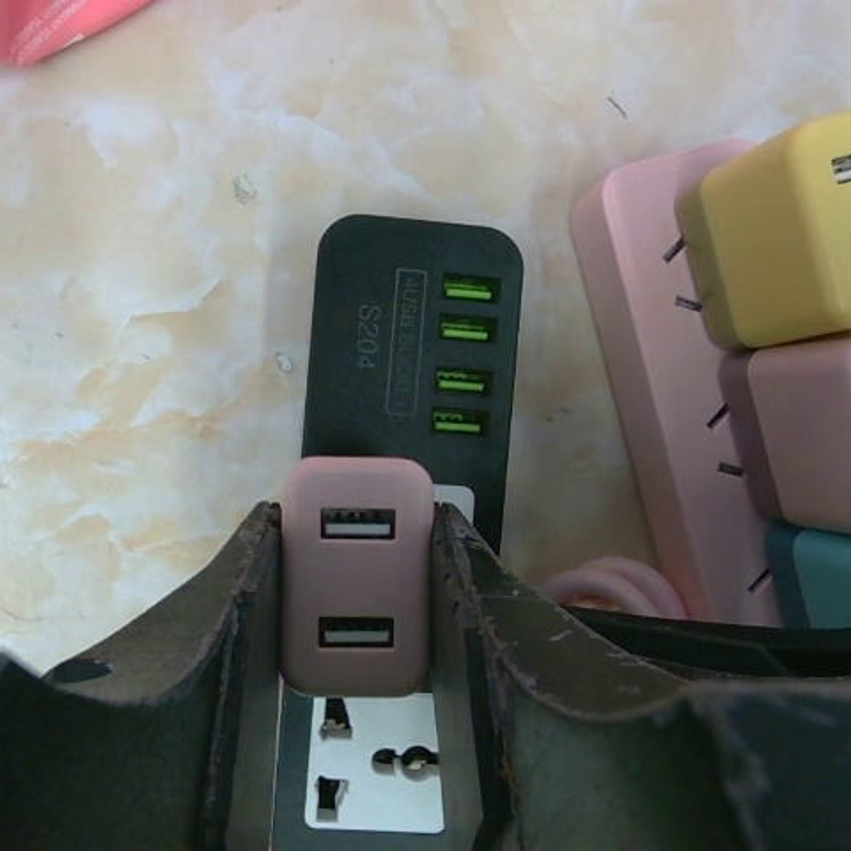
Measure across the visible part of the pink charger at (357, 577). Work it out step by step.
Physical size ≈ 3.9 cm
Endpoints: (357, 458), (357, 695)
Size in pixels = 695 - 458 = 237 px
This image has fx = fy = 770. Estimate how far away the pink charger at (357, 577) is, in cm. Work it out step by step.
Depth = focal length * physical size / size in pixels = 770 * 3.9 / 237 = 12.7 cm
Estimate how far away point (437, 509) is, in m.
0.140
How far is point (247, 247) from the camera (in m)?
0.200
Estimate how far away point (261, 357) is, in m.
0.202
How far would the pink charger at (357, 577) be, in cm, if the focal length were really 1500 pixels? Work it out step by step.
Depth = focal length * physical size / size in pixels = 1500 * 3.9 / 237 = 24.7 cm
